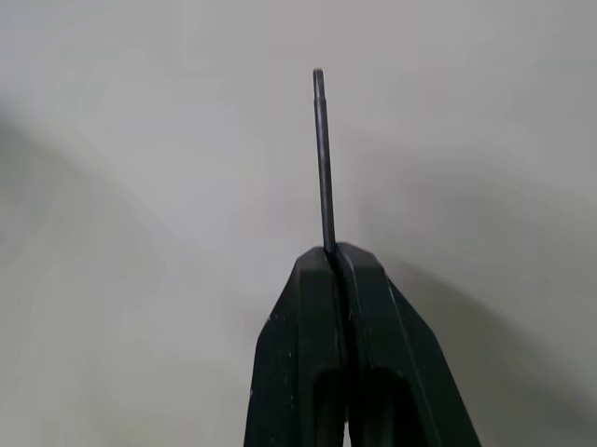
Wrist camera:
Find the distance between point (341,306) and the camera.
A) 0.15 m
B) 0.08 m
B
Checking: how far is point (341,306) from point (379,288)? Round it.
0.01 m
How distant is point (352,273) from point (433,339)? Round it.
0.02 m
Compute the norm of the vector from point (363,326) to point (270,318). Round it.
0.02 m
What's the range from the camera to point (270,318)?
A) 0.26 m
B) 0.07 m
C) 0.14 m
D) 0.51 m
B
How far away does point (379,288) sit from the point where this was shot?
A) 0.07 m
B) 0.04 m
A
